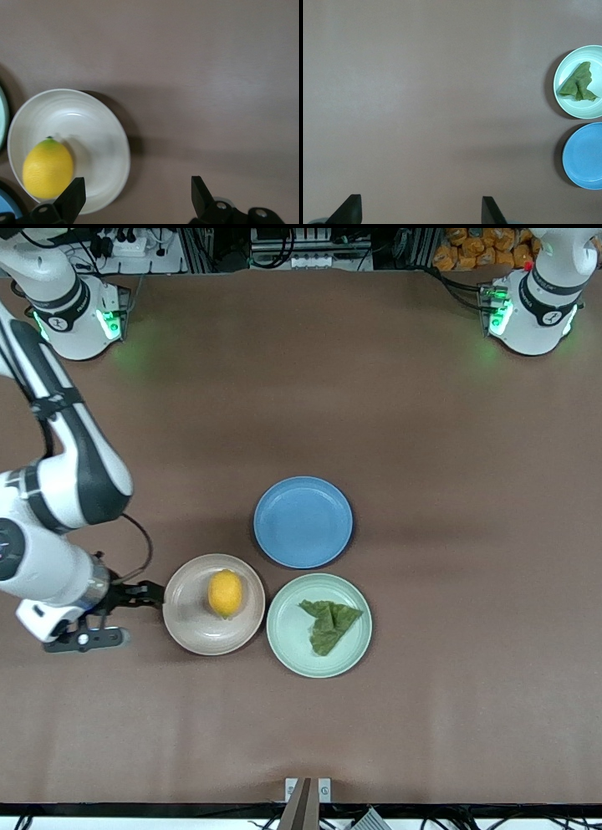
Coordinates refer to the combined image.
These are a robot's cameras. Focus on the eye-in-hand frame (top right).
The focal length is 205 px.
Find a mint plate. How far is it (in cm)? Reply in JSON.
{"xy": [586, 108], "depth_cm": 57.8}
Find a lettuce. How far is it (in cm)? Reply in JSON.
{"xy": [578, 82], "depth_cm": 56.3}
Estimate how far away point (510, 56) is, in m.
0.574
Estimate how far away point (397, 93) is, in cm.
58.3
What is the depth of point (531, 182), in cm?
60.9
